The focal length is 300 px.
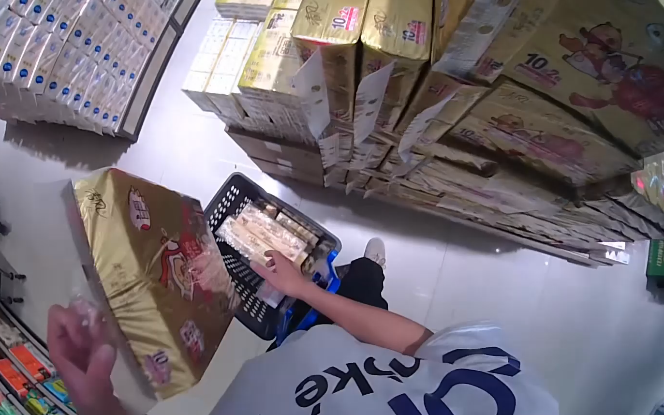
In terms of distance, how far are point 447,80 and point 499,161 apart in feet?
1.113

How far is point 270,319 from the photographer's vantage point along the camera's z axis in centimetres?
95.4

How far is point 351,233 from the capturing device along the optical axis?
146.9cm

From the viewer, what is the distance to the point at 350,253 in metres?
1.419

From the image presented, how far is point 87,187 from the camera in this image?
0.240 metres

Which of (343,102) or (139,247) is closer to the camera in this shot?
(139,247)

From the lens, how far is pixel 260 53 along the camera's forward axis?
0.539m

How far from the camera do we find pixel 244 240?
1.113 metres

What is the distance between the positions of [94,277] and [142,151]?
174.5cm

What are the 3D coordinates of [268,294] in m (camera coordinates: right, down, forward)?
(-0.231, 0.328, 1.065)

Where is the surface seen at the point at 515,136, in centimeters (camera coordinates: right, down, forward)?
(35.4, -12.7, 48.1)

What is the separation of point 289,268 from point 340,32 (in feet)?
1.448

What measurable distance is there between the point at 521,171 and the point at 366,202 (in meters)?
0.938

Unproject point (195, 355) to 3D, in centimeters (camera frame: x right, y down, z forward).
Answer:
(-15.2, 17.5, 29.0)

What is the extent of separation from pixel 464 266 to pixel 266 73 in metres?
1.290

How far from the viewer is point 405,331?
433 millimetres

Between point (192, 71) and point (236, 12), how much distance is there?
0.625 ft

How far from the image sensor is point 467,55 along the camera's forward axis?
281 mm

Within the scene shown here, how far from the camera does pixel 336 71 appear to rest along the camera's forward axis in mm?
407
